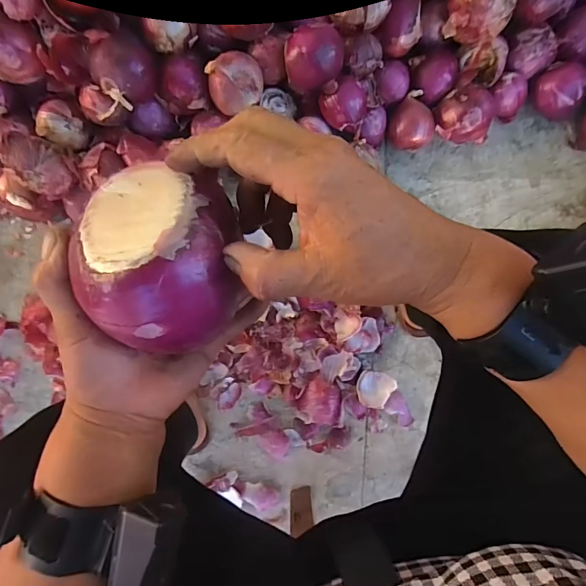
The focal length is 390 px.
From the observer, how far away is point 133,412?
23.4cm

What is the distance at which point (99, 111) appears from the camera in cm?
58.7

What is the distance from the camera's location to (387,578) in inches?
9.01

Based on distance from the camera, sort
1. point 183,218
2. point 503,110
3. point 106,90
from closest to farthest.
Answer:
point 183,218 → point 106,90 → point 503,110

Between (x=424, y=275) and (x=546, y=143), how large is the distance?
717mm

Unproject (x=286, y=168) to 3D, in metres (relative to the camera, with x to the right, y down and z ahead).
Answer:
(-0.003, -0.055, 0.172)

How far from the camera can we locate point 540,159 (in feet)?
2.356

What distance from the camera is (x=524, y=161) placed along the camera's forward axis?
71.9 centimetres

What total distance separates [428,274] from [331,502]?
686 millimetres

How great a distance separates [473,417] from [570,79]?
0.615 meters

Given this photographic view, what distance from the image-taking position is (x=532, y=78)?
0.686 meters

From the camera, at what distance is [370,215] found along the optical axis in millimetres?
173

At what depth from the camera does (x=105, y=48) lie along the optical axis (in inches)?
20.99

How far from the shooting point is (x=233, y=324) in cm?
28.9

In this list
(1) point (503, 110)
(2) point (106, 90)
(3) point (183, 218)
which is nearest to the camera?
(3) point (183, 218)

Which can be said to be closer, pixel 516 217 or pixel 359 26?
pixel 359 26

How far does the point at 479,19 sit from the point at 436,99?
0.395 ft

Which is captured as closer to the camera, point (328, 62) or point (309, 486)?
point (328, 62)

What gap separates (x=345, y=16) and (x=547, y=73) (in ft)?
1.240

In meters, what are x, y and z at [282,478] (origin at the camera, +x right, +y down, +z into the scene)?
(-0.020, 0.348, 0.729)

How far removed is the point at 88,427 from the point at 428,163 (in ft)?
2.263

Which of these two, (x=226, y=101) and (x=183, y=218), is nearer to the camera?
(x=183, y=218)

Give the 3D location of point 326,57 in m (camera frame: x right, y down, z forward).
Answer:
(0.049, -0.338, 0.557)
